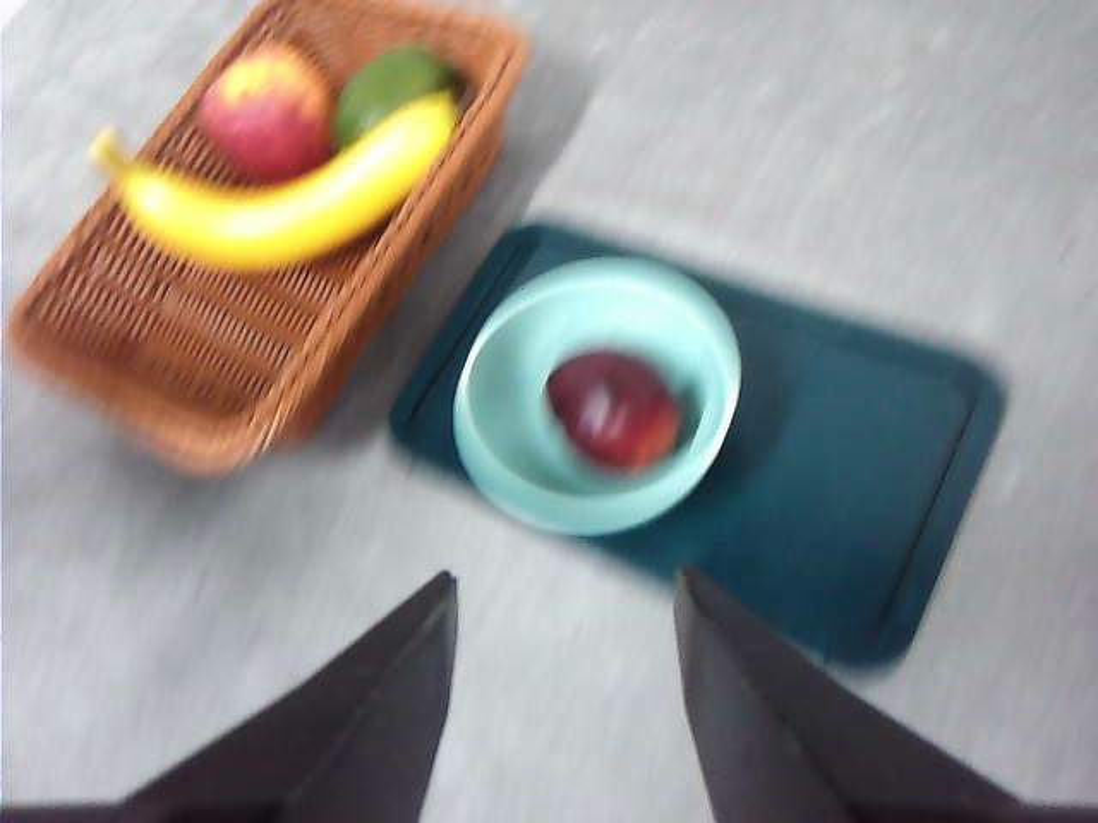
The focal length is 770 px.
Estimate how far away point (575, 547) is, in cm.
36.3
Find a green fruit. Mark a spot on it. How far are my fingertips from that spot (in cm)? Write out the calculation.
Where the fingertips would meet: pixel (568, 594), depth ≈ 12.3 cm
Green fruit: pixel (392, 88), depth ≈ 41.8 cm
Forward = object depth - fingertip depth = 41.8 - 12.3 = 29.5 cm
Right of the fingertips ≈ -9.3 cm
Down from the fingertips ≈ -20.2 cm
Straight-line distance = √(forward² + right² + down²) = √(29.5² + (-9.3)² + (-20.2)²) = 36.9 cm
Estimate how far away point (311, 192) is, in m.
0.414
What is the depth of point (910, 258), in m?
0.385
